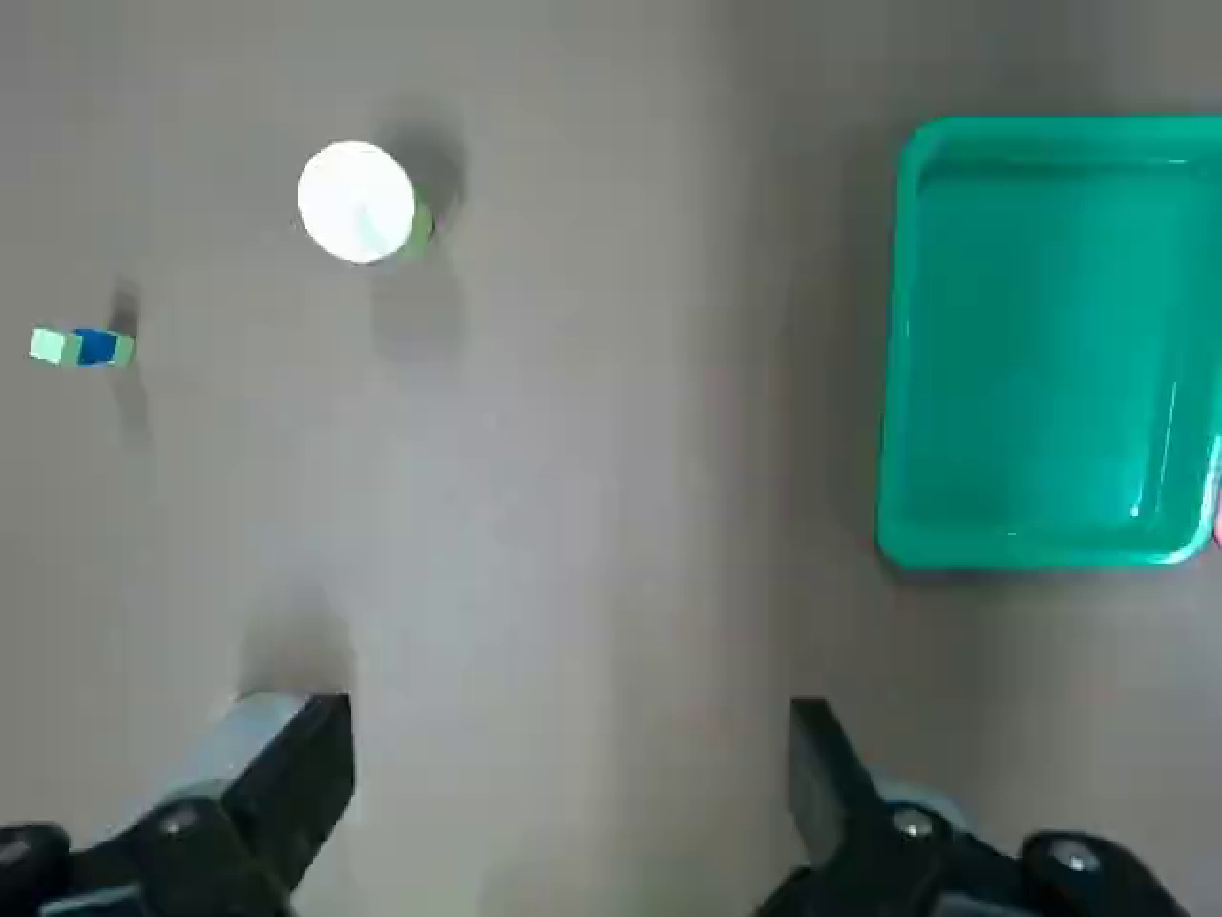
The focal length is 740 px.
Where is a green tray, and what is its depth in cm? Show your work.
Pixel: (1054, 421)
Opposite edges: (1050, 119), (1050, 566)
Size in pixels = 566 - 119 = 447 px
Actual size ≈ 33.4 cm
Depth = focal length · actual size / size in pixels = 740 · 33.4 / 447 = 55.3 cm
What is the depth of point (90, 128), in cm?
54.9
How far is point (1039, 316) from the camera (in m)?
0.57
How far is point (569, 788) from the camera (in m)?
0.65
